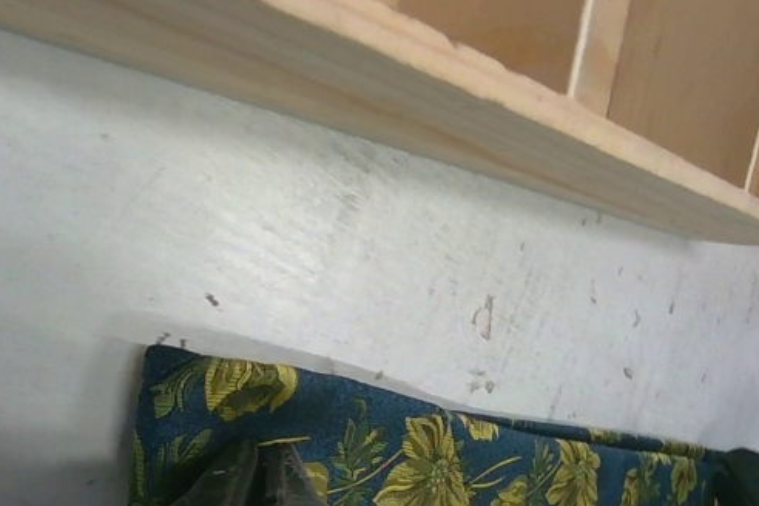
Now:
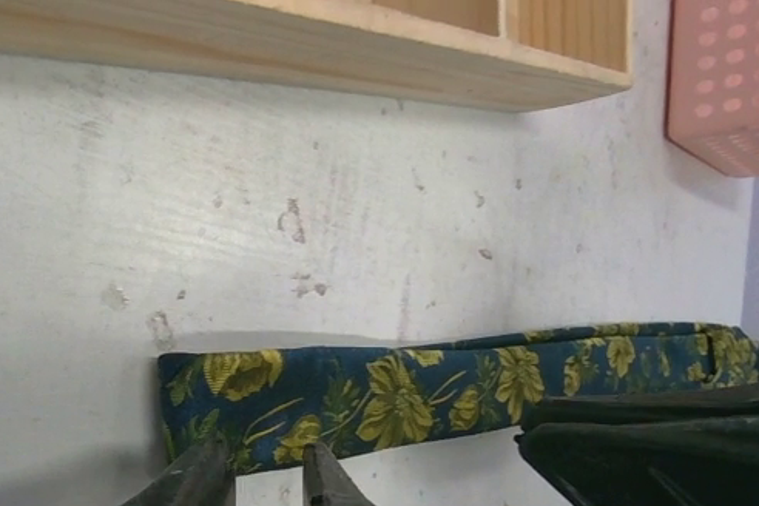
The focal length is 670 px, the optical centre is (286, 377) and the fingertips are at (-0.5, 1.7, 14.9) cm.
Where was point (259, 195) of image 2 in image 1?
[466, 287]
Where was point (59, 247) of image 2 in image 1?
[295, 313]
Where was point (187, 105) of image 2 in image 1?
[432, 192]
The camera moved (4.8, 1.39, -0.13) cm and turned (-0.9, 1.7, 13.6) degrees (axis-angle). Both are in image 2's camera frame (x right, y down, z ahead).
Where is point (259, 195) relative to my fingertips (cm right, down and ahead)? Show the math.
In image 1: (466, 287)
Lens distortion: small
With the camera's turn undone = (466, 287) rotated by (0.9, -1.7, -13.6) degrees = (418, 240)
Shift in x = 418 - 259 = 159 px
Pixels from centre = 418 - 286 = 132 px
Depth = (focal length × move right - pixels from centre × move ahead) / shift = (670 × 4.8 - 132 × (-0.13)) / 159 = (3216 - (-17.16)) / 159 = 3233.16 / 159 = 20.3 cm
Right of the camera = (x - centre x) × depth / focal length = (259 - 286) × 20.3 / 670 = -0.8 cm
Down from the camera = (y - centre y) × depth / focal length = (195 - 377) × 20.3 / 670 = -5.5 cm
From the fingertips = (right, down, depth) - fingertips = (-0.8, -5.5, 20.3) - (-0.5, 1.7, 14.9) = (-0.3, -7.2, 5.4) cm
Would the fingertips close on that exact spot? no
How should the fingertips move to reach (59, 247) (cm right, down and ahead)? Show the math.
In image 1: (295, 313)
Lens distortion: small
With the camera's turn undone = (295, 313) rotated by (0.9, -1.7, -13.6) degrees = (259, 304)
Shift in x = 259 - 59 = 200 px
Pixels from centre = 259 - 286 = -27 px
Depth = (focal length × move right - pixels from centre × move ahead) / shift = (670 × 4.8 - (-27) × (-0.13)) / 200 = (3216 - 3.51) / 200 = 3212.49 / 200 = 16.1 cm
Right of the camera = (x - centre x) × depth / focal length = (59 - 286) × 16.1 / 670 = -5.5 cm
Down from the camera = (y - centre y) × depth / focal length = (247 - 377) × 16.1 / 670 = -3.1 cm
From the fingertips = (right, down, depth) - fingertips = (-5.5, -3.1, 16.1) - (-0.5, 1.7, 14.9) = (-5.0, -4.8, 1.2) cm
Would the fingertips close on that exact spot? no
